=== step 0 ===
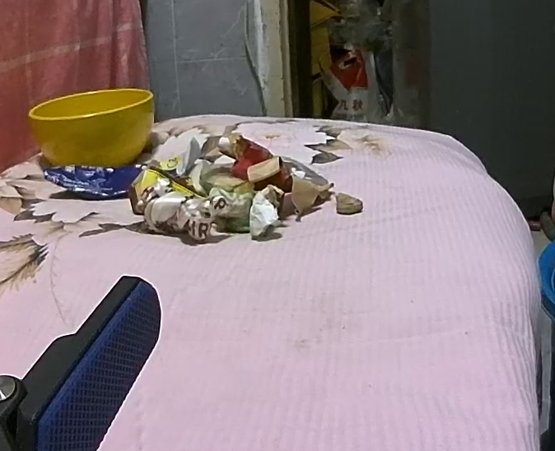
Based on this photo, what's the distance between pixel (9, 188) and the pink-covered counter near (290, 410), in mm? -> They're about 353 mm apart.
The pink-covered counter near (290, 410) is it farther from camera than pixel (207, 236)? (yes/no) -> no
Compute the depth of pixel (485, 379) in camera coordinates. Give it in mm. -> That's 205 mm.
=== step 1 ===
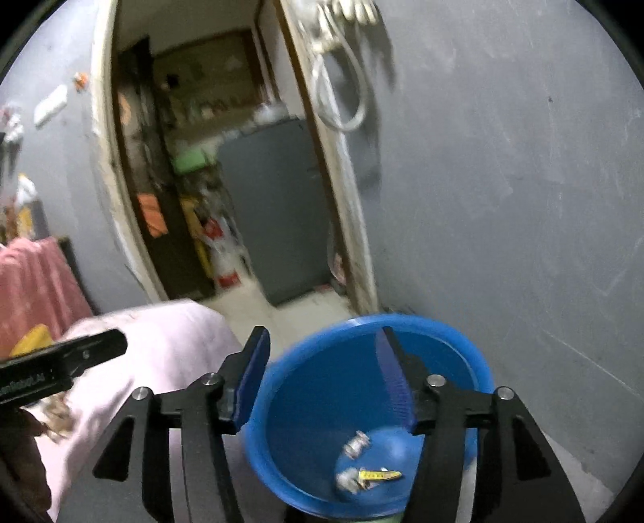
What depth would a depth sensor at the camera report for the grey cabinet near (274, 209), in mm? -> The camera is 1068 mm from the grey cabinet near (274, 209).
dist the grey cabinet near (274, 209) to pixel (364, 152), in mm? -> About 496 mm.
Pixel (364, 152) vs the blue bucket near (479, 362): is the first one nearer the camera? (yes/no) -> no
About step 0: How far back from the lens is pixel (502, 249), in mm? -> Somewhere near 276 mm.
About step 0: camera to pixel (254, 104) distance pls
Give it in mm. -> Roughly 917 mm from the viewpoint.
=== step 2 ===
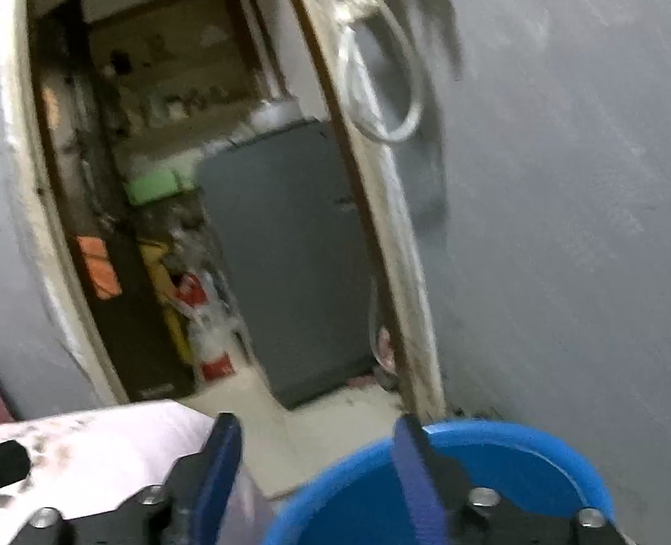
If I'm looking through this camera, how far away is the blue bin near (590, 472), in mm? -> The depth is 206 mm.
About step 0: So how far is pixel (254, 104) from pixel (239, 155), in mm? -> approx 535 mm
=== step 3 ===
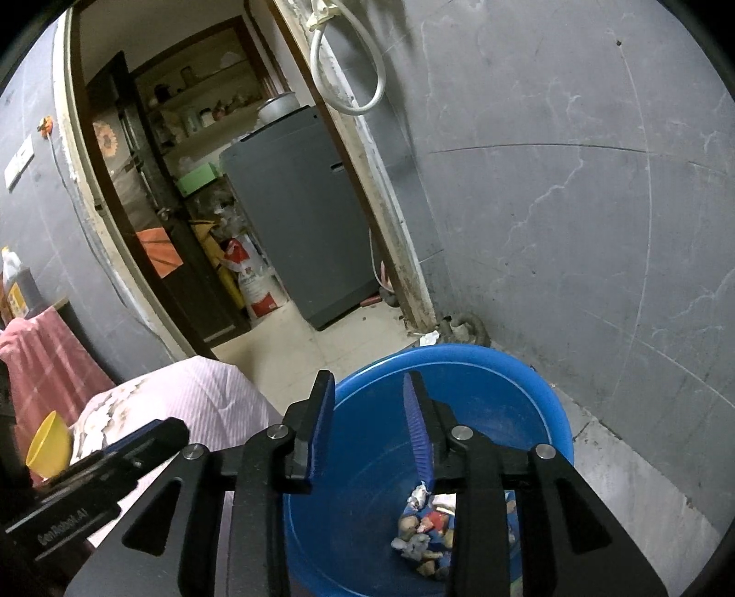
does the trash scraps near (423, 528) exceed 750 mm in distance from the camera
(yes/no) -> no
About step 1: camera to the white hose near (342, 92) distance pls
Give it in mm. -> I'd estimate 641 mm.
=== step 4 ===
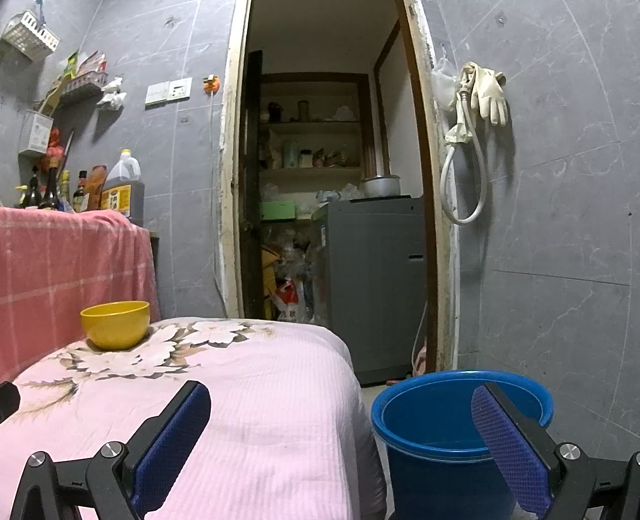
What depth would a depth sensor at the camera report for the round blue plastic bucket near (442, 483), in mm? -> Depth: 280 mm.
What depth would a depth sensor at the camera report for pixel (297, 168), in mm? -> 2179 mm.
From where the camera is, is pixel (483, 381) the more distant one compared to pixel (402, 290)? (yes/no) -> no
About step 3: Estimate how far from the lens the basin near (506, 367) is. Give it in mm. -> 232 mm.
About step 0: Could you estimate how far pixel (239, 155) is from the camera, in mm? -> About 408 mm.
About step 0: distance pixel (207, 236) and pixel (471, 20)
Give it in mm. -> Around 1083 mm.
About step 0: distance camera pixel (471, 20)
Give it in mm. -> Somewhere near 1122 mm.
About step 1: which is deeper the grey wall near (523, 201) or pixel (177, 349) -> I think the grey wall near (523, 201).
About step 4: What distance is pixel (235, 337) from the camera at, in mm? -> 446 mm.
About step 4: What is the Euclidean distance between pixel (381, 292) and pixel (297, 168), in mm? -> It's about 1238 mm.
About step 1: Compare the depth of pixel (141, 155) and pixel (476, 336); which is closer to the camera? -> I'd say pixel (476, 336).
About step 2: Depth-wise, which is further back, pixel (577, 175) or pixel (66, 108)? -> The more distant is pixel (66, 108).
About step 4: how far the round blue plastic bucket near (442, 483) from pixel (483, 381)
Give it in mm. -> They're about 234 mm apart.
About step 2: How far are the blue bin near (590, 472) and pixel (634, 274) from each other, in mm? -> Just about 321 mm.
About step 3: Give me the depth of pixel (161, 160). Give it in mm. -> Roughly 1109 mm.
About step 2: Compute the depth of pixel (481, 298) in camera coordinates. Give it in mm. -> Estimated at 785 mm.
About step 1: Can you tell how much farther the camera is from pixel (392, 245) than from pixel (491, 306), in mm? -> Something like 357 mm.
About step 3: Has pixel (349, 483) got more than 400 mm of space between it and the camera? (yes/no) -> no
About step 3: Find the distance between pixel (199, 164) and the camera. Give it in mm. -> Approximately 1471 mm.
